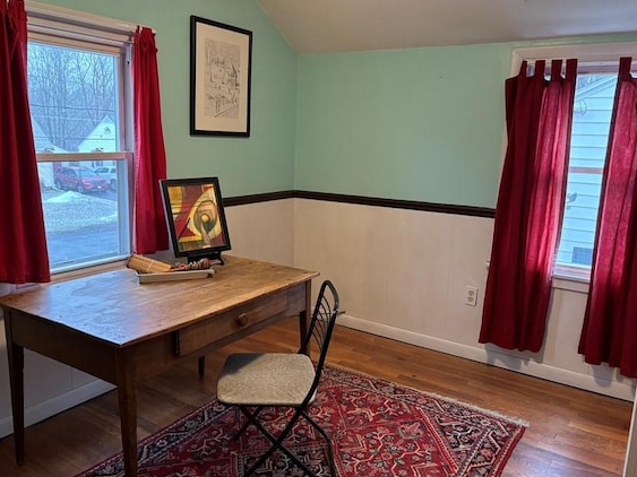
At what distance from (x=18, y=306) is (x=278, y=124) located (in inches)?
88.4

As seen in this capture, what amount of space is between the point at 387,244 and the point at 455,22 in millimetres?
1435

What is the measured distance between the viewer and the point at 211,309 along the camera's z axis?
6.54 ft

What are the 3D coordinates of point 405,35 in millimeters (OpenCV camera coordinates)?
(528, -1234, 3270)

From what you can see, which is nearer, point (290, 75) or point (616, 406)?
point (616, 406)

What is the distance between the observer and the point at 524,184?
9.87 ft

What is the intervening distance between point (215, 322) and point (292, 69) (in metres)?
2.36

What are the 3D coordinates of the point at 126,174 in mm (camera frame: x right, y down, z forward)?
(-1008, -335, 2781)

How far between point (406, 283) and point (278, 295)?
1.47m

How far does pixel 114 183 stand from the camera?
2.76m

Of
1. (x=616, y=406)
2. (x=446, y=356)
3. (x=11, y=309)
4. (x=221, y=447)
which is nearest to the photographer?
(x=11, y=309)

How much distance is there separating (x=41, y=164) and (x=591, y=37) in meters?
2.80

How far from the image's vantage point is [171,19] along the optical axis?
2.84m

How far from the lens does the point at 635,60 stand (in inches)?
108

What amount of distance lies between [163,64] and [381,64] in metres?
1.42

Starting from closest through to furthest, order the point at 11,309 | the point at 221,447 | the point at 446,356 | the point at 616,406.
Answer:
the point at 11,309 → the point at 221,447 → the point at 616,406 → the point at 446,356

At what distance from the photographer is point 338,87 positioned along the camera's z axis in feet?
12.1

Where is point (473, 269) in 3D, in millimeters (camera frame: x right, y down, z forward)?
(955, 191, 3343)

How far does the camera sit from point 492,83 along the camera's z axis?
3.14m

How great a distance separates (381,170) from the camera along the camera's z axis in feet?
11.8

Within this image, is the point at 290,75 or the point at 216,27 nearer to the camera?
the point at 216,27

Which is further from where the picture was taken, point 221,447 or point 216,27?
point 216,27

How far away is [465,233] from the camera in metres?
3.34
